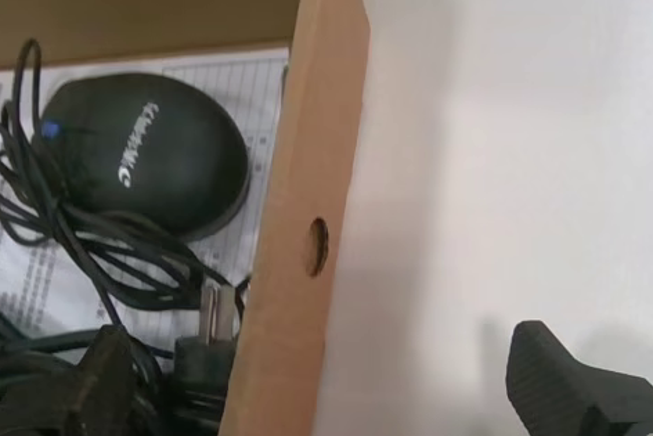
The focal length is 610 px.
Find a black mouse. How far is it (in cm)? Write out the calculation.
Pixel: (143, 139)
Endpoints: (126, 210), (167, 78)
Span in the image = √((167 - 126)² + (210 - 78)²) = 138 px
Physical span ≈ 4.7 cm
Distance = focal length · physical span / span in the image = 610 · 4.7 / 138 = 20.8 cm
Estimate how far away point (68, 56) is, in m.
0.259
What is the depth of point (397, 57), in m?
0.200
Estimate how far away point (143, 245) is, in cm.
19.7
